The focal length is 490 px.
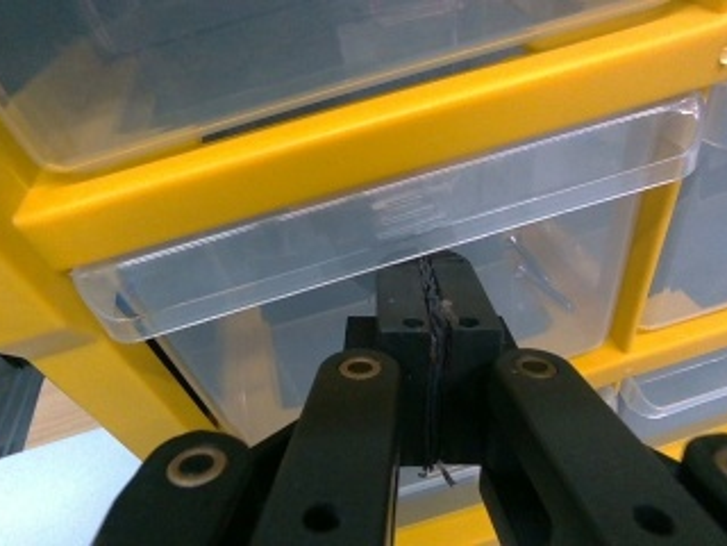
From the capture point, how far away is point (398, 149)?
0.08m

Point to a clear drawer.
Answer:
[403,214]

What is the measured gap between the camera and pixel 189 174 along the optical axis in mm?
77

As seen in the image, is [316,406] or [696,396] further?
[696,396]

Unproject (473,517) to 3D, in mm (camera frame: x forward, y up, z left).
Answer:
(206, -103, -47)

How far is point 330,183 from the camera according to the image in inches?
3.23

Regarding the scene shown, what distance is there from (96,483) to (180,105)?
0.914ft

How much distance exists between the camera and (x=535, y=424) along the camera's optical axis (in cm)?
6.3

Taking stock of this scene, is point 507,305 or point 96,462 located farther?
point 96,462

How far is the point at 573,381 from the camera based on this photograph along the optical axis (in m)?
0.07

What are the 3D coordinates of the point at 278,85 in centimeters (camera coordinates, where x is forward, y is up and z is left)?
(7.8, 2.9, 1.3)

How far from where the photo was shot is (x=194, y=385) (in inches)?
4.47

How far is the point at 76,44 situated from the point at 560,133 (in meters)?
0.08

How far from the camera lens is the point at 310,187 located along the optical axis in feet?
0.27

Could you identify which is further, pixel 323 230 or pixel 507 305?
pixel 507 305

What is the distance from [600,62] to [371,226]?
0.153 feet

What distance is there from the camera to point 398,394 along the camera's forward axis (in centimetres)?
7.0
